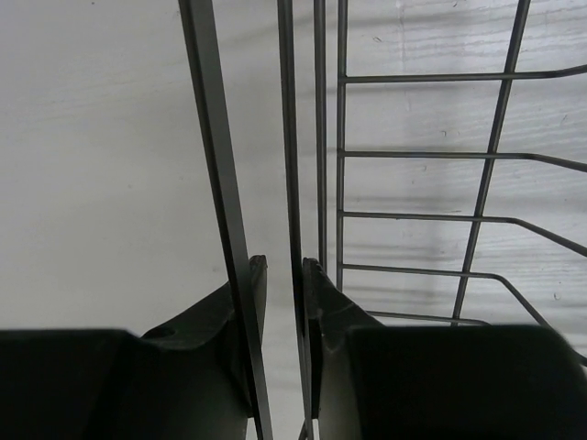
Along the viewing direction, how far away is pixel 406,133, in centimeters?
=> roughly 18.9cm
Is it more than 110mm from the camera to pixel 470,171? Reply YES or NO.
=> YES
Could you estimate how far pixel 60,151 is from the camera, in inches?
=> roughly 9.0in
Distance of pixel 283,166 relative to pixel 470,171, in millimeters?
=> roughly 102mm
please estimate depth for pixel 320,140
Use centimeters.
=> roughly 18.8cm
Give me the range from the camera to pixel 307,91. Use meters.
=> roughly 0.188m
